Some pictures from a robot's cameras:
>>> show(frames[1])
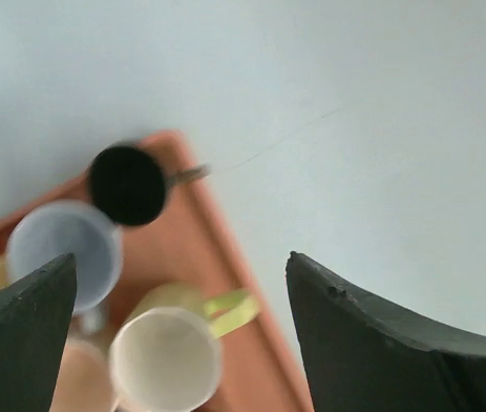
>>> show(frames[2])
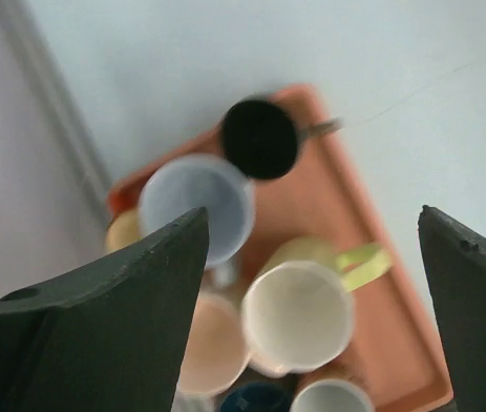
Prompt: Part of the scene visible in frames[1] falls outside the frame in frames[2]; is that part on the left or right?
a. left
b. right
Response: b. right

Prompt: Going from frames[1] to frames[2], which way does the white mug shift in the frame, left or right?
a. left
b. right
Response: b. right

